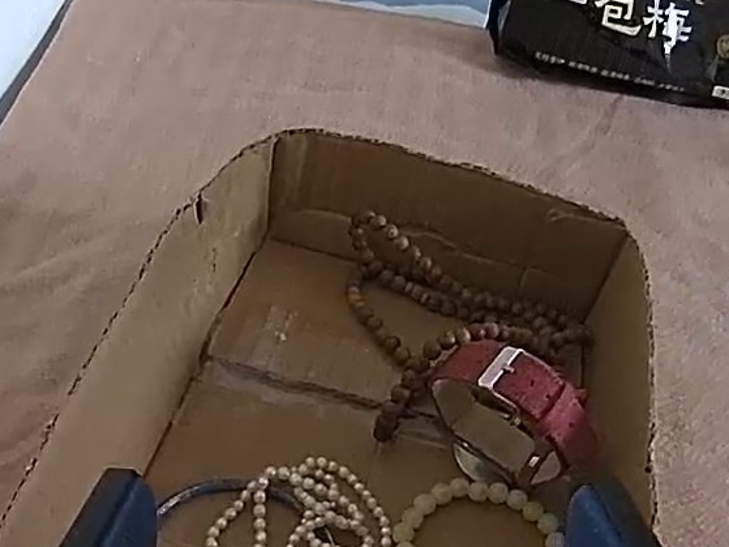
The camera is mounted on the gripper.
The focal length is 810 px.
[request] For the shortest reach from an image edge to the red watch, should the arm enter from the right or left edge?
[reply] right
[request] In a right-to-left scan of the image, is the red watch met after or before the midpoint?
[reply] before
